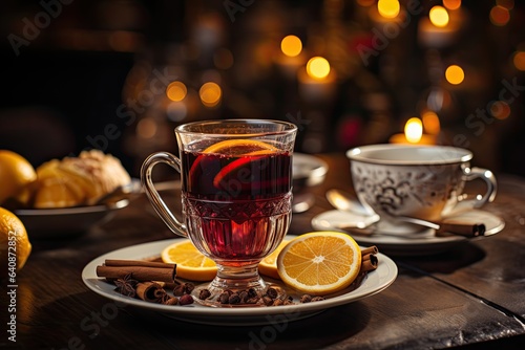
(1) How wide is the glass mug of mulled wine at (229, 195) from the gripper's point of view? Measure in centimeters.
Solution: 12.3
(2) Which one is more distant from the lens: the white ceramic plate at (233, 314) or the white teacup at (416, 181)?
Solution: white teacup
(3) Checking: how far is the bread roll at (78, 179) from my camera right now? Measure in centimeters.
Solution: 104.1
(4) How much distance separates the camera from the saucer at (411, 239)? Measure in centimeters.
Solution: 95.6
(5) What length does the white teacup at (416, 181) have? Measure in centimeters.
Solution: 12.4
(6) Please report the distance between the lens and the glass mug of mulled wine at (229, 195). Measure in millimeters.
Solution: 824
